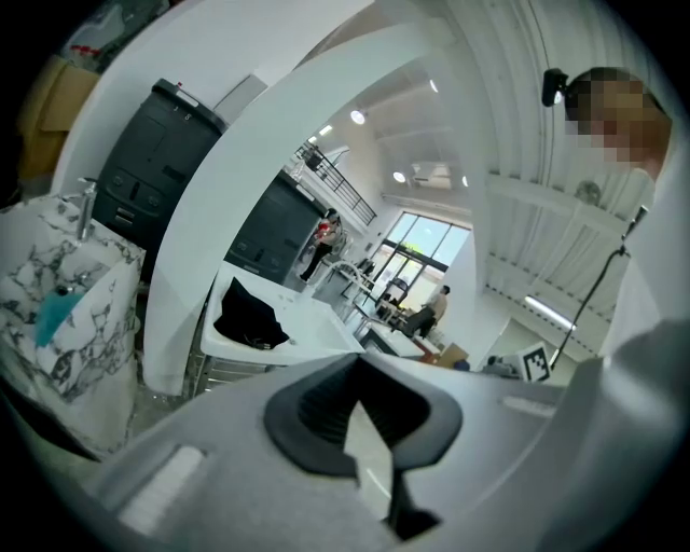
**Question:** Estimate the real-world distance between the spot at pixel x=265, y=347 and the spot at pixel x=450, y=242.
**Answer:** 20.8 feet

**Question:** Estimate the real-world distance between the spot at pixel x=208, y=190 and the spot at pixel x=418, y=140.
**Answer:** 19.2 feet

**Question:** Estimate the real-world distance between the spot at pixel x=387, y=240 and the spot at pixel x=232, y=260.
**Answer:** 21.9 feet

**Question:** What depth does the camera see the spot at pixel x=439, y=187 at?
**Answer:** 16.6 feet

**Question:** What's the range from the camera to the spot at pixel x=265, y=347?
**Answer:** 1.3 feet

